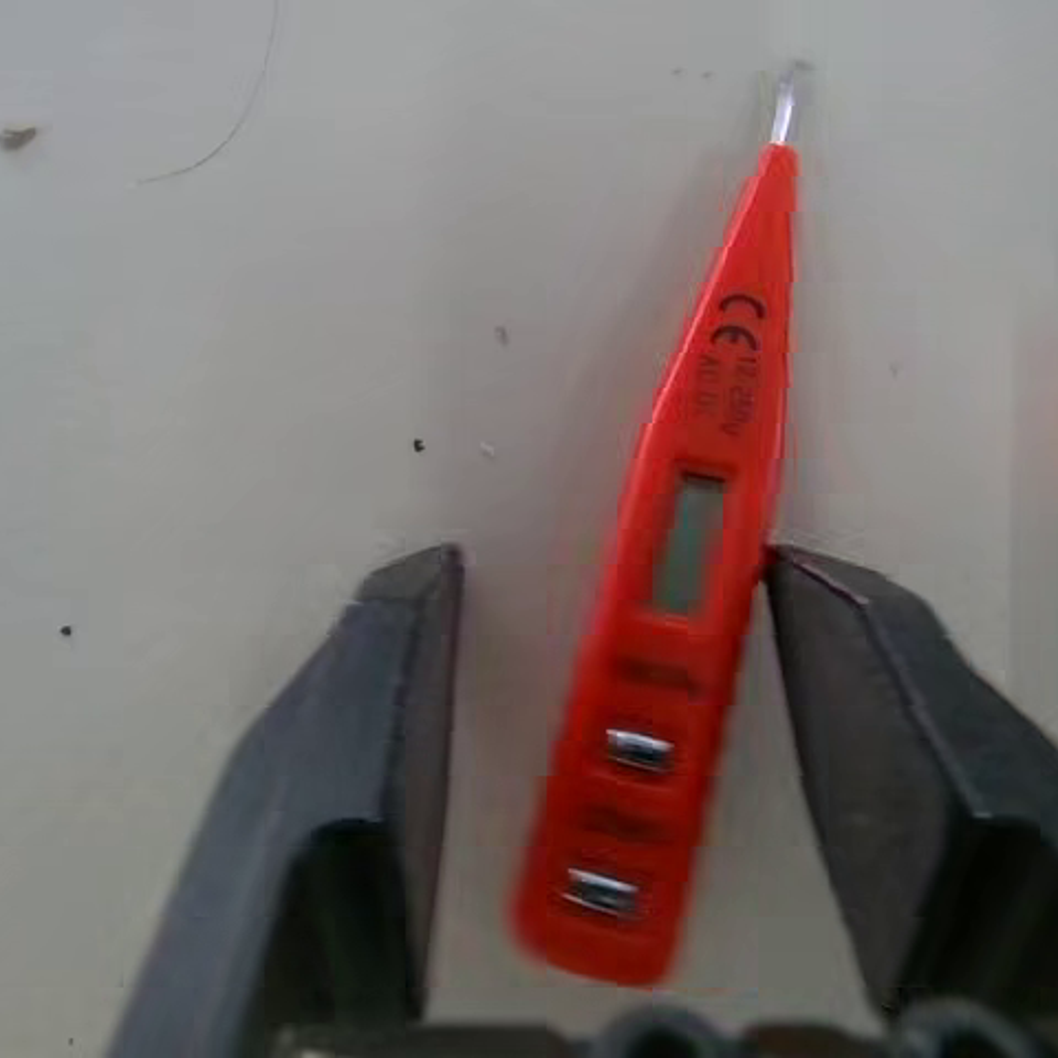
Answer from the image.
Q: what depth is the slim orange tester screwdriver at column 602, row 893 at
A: I'd say 91 mm.
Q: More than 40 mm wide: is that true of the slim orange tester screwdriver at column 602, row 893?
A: No.
